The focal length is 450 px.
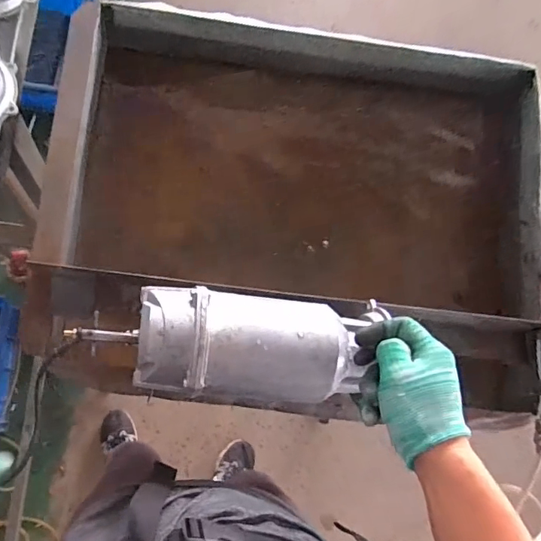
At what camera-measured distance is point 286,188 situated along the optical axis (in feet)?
2.766

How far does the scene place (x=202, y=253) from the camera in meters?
0.850

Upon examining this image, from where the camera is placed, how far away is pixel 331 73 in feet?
2.864

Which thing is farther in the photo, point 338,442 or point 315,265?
point 338,442

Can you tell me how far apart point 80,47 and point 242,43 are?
10.49 inches

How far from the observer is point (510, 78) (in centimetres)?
87.9

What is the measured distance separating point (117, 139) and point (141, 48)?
0.469 feet

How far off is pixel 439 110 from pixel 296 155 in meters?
0.257

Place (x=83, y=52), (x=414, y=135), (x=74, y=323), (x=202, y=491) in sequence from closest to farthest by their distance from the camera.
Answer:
1. (x=202, y=491)
2. (x=74, y=323)
3. (x=83, y=52)
4. (x=414, y=135)

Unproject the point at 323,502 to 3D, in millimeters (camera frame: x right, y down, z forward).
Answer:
(157, 731, 1381)

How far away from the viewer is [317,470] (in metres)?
1.410

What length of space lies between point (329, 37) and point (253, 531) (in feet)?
2.494

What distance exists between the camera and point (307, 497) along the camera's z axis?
139.0 cm

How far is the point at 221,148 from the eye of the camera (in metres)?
0.836

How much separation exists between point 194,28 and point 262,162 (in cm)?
23.9

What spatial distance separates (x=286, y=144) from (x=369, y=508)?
1.091 metres

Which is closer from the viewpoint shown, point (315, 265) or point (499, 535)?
point (499, 535)

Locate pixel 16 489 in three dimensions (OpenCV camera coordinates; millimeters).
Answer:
(-664, 575, 1002)

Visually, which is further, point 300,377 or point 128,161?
point 128,161

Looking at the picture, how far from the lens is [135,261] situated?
31.82 inches

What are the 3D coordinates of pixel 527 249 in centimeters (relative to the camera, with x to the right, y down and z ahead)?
(37.4, -1.9, 80.1)

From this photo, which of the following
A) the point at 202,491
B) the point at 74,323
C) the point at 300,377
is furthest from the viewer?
the point at 74,323

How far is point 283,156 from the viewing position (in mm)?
837
